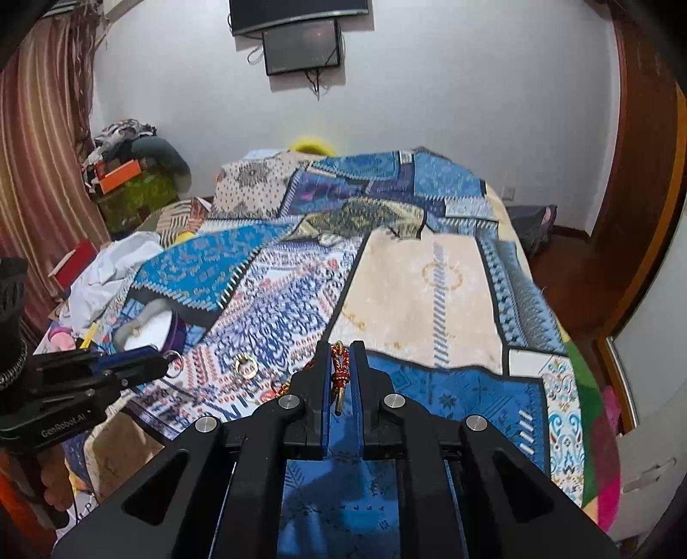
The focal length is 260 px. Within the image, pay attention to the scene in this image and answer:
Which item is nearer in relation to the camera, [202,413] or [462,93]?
[202,413]

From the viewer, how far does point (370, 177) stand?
73.2 centimetres

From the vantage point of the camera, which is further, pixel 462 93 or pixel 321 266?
pixel 462 93

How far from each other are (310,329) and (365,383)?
6.03 inches

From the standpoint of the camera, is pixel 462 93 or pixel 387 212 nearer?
pixel 387 212

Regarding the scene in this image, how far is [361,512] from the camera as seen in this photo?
0.354 feet

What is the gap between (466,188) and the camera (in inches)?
24.33

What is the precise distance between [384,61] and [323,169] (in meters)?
0.91

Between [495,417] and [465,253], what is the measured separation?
0.809 ft

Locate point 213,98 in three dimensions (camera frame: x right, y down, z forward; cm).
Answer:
(-73.6, -112.8, 119.3)

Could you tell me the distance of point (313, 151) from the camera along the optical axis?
4.560 feet

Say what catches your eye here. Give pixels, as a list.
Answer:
- red-gold cord bracelet [339,375]

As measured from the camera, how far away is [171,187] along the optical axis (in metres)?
1.52

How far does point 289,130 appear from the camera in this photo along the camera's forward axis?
1.33m

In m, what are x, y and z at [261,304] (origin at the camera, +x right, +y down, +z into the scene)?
(-0.076, 0.021, 0.270)

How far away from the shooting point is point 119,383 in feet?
0.40

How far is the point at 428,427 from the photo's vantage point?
6.6 centimetres

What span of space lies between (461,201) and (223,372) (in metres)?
0.63
